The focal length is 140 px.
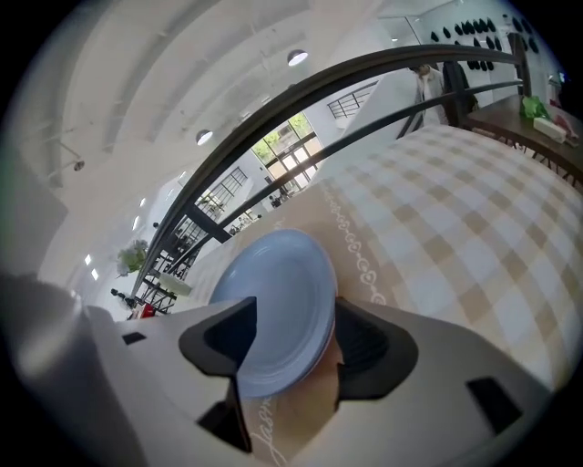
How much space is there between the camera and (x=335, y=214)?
0.851ft

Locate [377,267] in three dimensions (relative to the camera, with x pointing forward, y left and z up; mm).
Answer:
(153, -102, -43)

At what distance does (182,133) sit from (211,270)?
5.787 meters

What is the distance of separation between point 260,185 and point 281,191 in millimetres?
1332

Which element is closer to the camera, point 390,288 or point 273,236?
point 390,288

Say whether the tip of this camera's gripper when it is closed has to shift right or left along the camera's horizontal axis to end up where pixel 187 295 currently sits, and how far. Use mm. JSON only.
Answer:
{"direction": "left", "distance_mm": 406}

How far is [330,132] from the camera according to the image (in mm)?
6176

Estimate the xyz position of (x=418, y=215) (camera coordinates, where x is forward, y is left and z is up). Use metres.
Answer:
(0.156, -0.175, 0.024)

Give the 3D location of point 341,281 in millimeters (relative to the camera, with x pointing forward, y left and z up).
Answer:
(171, -61, -64)

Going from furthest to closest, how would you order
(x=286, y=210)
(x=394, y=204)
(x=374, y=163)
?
(x=286, y=210) > (x=374, y=163) > (x=394, y=204)

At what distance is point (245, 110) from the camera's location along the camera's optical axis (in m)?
4.347

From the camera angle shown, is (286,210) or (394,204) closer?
(394,204)

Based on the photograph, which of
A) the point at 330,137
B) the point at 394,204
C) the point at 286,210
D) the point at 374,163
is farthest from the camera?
the point at 330,137

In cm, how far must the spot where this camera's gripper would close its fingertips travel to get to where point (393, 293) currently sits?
11.6

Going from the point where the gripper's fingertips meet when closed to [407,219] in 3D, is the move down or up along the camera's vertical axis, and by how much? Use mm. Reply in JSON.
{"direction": "up", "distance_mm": 72}

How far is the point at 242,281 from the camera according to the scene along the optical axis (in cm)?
26.0

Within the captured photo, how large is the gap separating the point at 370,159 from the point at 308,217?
0.774 feet

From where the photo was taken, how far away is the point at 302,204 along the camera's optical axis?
0.358 meters

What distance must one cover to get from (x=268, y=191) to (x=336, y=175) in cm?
28.4

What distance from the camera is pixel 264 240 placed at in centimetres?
26.2

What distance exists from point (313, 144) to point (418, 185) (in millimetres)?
8320

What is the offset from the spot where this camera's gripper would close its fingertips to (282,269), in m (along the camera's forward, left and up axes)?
(0.120, 0.013, -0.009)

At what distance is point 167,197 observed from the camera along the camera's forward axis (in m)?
4.346

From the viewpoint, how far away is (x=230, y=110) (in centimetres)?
433.8

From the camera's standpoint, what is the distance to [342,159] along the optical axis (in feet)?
5.662

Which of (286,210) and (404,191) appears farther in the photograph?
(286,210)

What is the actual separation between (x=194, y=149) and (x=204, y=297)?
6.303 metres
